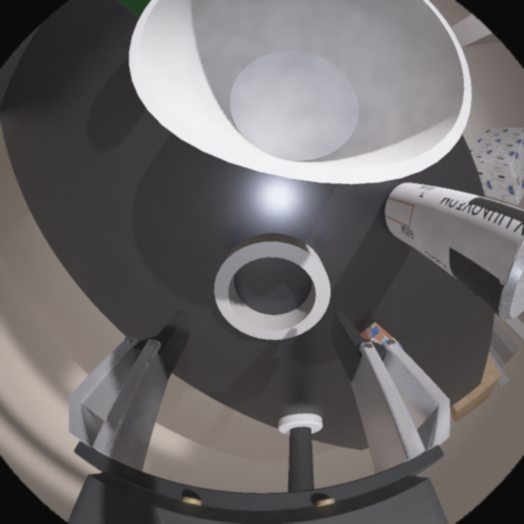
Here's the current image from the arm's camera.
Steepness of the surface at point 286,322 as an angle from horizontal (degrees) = 90°
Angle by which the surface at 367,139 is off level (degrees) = 82°
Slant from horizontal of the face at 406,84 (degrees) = 85°
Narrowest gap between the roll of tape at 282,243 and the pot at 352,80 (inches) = 2 inches
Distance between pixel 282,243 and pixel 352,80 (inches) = 6 inches
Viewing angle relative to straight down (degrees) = 24°
